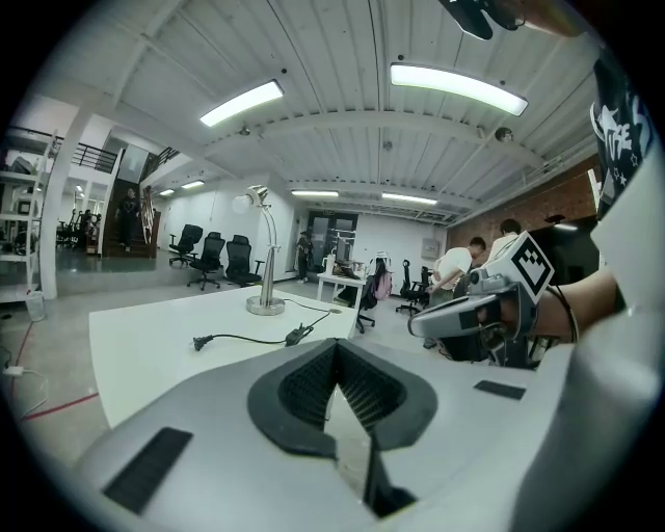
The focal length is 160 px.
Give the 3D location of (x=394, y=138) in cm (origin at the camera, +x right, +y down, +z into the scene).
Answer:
(90.5, -188.8, 189.8)

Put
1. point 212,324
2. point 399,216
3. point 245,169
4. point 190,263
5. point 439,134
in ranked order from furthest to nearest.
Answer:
point 399,216
point 245,169
point 190,263
point 439,134
point 212,324

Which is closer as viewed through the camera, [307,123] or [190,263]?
[307,123]

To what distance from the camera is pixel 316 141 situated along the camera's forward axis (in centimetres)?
223.9

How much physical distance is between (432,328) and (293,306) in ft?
1.946

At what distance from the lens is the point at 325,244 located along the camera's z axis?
197.76 inches

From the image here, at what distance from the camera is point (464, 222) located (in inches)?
140.34

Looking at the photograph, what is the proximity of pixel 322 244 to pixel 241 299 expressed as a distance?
4.515 metres

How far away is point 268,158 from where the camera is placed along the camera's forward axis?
276.3cm

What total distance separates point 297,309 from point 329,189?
333.8 centimetres

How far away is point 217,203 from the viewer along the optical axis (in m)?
3.518

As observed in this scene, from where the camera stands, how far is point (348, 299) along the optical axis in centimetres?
235.0

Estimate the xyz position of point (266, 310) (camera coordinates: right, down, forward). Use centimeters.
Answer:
(-23.4, 16.0, 51.0)

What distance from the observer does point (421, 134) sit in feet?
5.460

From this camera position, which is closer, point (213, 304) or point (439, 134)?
point (213, 304)

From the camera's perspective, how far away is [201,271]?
2825 millimetres

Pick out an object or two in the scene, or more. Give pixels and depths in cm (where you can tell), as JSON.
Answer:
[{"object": "silver desk lamp", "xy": [267, 286], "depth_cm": 55.3}, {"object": "white table", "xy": [157, 348]}]

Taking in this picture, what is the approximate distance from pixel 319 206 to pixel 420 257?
3626mm
